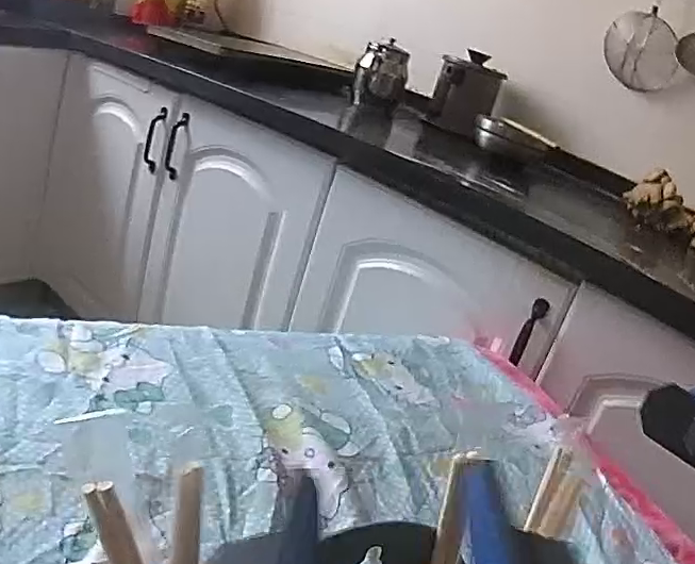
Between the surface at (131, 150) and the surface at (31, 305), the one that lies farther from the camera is the surface at (31, 305).
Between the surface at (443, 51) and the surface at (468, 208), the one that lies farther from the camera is the surface at (443, 51).
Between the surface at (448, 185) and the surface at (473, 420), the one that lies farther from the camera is the surface at (448, 185).
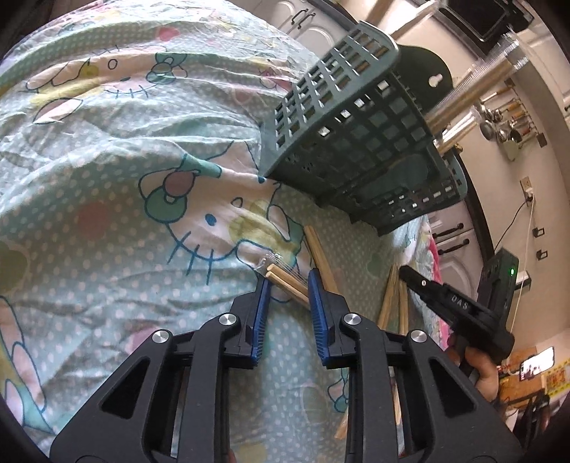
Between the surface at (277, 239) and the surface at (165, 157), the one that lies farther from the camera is the surface at (277, 239).
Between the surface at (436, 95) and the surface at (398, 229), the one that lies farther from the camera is the surface at (398, 229).
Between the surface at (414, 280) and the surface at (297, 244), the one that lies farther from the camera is the surface at (414, 280).
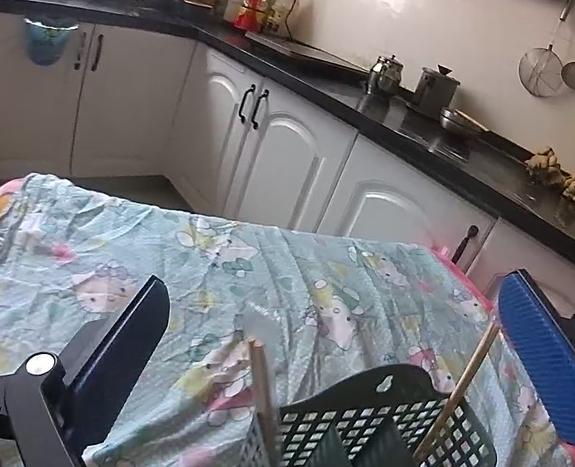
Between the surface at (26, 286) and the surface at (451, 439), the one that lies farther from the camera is the surface at (26, 286).
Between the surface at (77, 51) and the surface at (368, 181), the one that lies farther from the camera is the surface at (77, 51).
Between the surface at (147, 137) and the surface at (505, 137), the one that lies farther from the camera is the surface at (147, 137).
